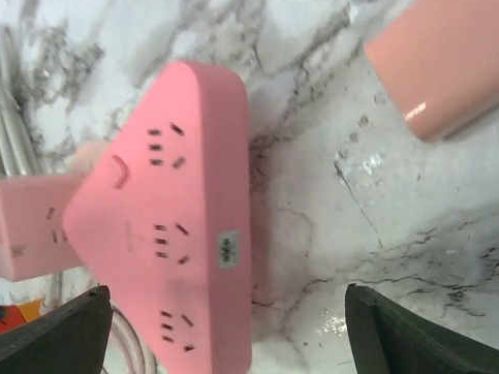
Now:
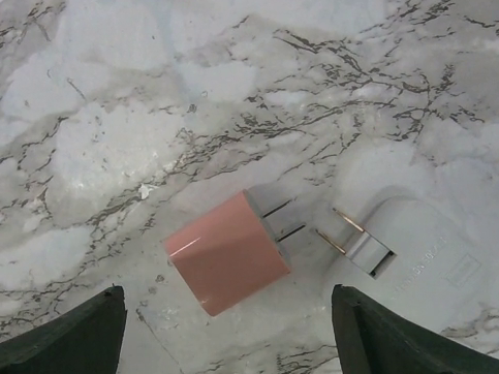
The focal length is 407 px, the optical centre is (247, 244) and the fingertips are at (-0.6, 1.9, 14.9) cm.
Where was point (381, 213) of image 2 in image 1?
out of view
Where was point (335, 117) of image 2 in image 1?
out of view
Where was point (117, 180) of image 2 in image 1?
[324, 5]
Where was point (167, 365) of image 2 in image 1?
[365, 233]
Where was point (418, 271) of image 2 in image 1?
out of view
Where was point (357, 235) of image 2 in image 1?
out of view
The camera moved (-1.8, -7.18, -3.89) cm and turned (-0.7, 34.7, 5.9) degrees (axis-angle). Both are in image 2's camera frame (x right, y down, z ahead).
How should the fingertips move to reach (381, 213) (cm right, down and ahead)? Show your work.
Match in image 1: out of view, so can't triangulate
Depth ≈ 18.1 cm
Right of the camera = (x − centre x) × depth ÷ focal length = (381 − 247) × 18.1 ÷ 407 = 6.0 cm
Down from the camera = (y − centre y) × depth ÷ focal length = (213 − 244) × 18.1 ÷ 407 = -1.4 cm
Offset = (right, down, depth) − fingertips = (6.0, -1.4, 18.1) − (-0.6, 1.9, 14.9) = (6.6, -3.3, 3.2) cm
Would the fingertips close on that exact spot? no
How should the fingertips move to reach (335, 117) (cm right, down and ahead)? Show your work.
Match in image 1: out of view, so can't triangulate
Depth ≈ 18.3 cm
Right of the camera = (x − centre x) × depth ÷ focal length = (335 − 247) × 18.3 ÷ 407 = 4.0 cm
Down from the camera = (y − centre y) × depth ÷ focal length = (117 − 244) × 18.3 ÷ 407 = -5.7 cm
Offset = (right, down, depth) − fingertips = (4.0, -5.7, 18.3) − (-0.6, 1.9, 14.9) = (4.6, -7.6, 3.4) cm
Would the fingertips close on that exact spot? no
